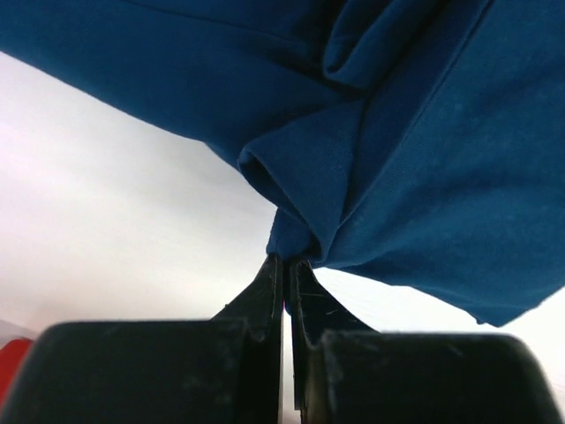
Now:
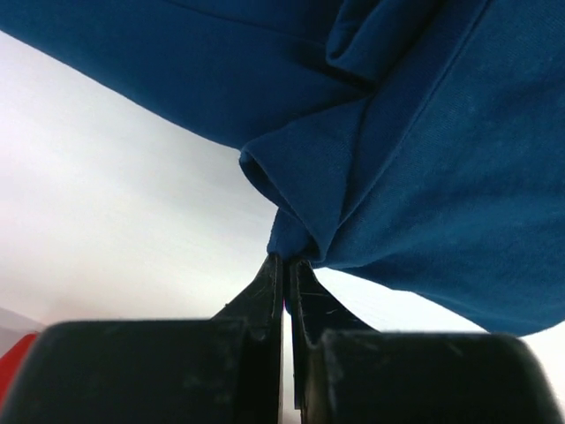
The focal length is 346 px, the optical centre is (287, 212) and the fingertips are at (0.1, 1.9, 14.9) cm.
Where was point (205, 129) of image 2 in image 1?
[193, 132]
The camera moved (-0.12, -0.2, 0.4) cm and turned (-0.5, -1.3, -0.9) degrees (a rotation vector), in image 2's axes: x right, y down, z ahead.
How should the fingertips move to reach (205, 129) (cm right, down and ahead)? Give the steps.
In image 1: (193, 132)
Lens distortion: small
Without the rotation = (193, 132) rotated by (0.5, 1.3, 0.9) degrees = (202, 128)
Disparity in x = 202 - 205 = -3 px, too small to triangulate
Estimated depth ≈ 15.9 cm
Right of the camera = (x - centre x) × depth / focal length = (205 - 287) × 15.9 / 346 = -3.8 cm
Down from the camera = (y - centre y) × depth / focal length = (129 - 212) × 15.9 / 346 = -3.8 cm
Offset = (right, down, depth) - fingertips = (-3.8, -3.8, 15.9) - (0.1, 1.9, 14.9) = (-3.9, -5.7, 1.0) cm
If I closed now, would that point be between the fingertips? no
